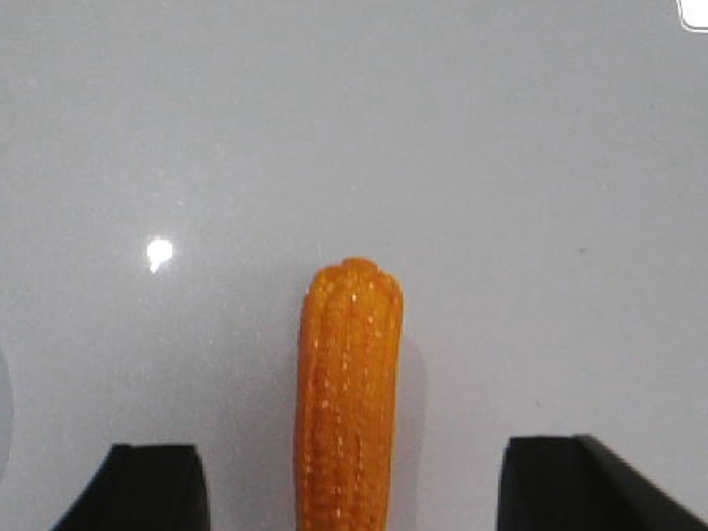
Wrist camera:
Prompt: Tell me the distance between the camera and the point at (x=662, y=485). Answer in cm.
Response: 34.8

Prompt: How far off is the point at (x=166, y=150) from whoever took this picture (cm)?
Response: 42.5

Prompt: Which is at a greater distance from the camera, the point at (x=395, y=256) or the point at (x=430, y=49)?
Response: point at (x=430, y=49)

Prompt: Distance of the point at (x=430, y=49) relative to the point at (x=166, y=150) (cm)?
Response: 16.5

